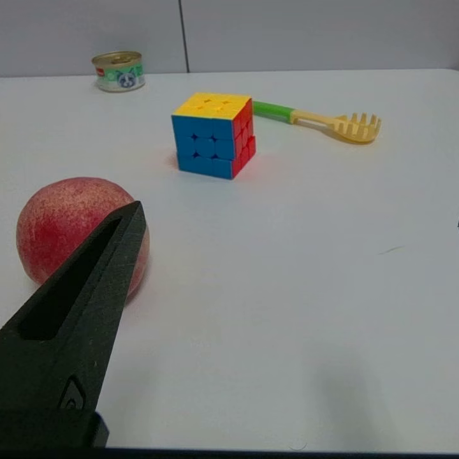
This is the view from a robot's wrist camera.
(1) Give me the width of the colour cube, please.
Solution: about 2.8 inches
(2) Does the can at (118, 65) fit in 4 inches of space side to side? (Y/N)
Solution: Y
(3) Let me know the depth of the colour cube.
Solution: about 13.4 inches
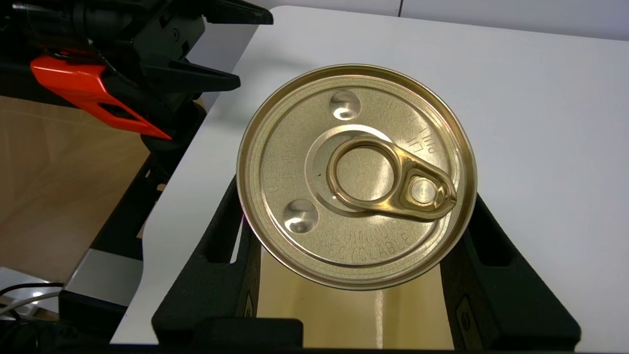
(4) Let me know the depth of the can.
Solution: about 3.7 inches
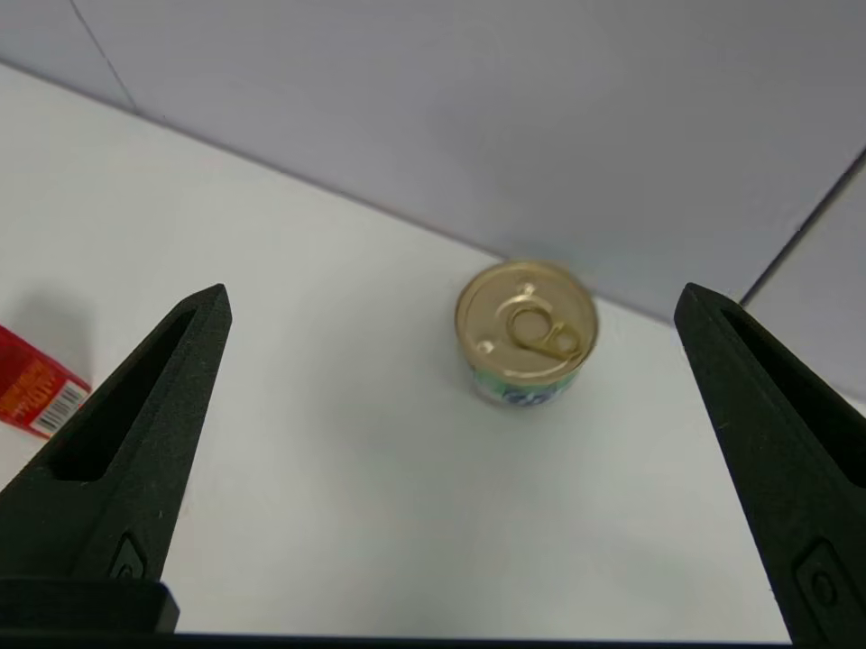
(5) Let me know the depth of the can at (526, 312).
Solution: about 10.9 inches
